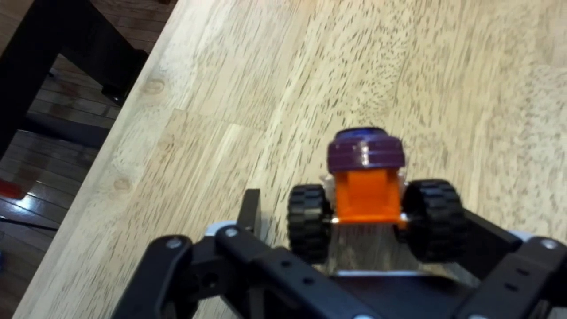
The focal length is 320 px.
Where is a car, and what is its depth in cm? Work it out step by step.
Pixel: (361, 197)
Endpoints: (289, 196), (457, 194)
Span in pixels = √((457 − 289)² + (196 − 194)²) = 168 px
Real span ≈ 5.7 cm
Depth = focal length × real span ÷ span in pixels = 320 × 5.7 ÷ 168 = 10.9 cm
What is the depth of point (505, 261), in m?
0.092
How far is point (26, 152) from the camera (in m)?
1.427
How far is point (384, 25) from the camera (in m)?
0.191
